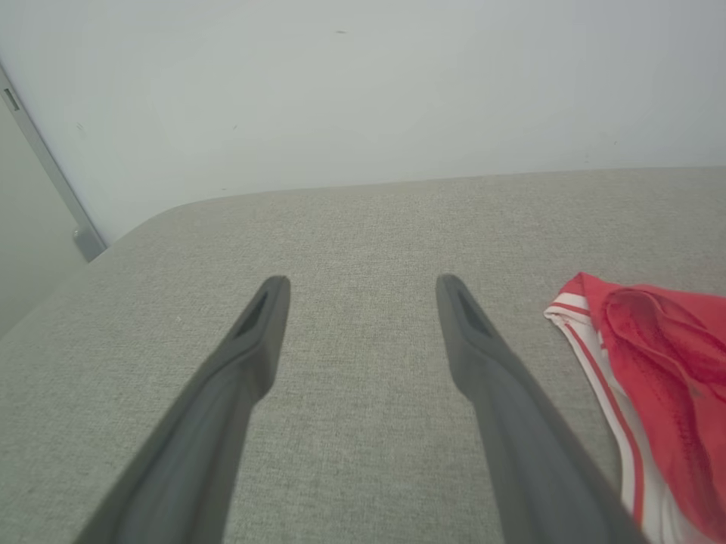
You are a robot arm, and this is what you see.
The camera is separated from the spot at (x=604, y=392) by seven inches.
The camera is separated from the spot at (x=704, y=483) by five inches.
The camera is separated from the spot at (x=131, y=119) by twenty-six inches.
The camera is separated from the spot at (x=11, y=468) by eight inches.
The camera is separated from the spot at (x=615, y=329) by eight inches.
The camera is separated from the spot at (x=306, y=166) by twenty-six inches.
